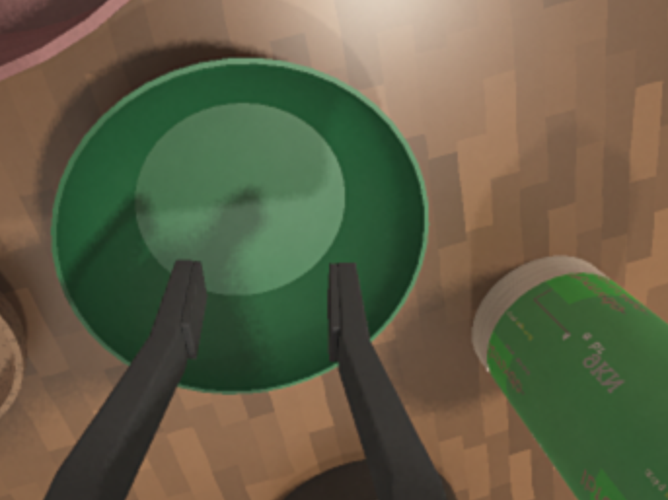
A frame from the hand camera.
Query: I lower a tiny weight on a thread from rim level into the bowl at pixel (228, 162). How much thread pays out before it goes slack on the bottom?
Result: 34 mm
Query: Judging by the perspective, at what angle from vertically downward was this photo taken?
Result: 31°
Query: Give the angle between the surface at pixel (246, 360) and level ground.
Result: 65°
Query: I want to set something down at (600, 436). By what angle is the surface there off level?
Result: 90°
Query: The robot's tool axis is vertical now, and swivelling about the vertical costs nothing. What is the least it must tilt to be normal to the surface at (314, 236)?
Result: 0°
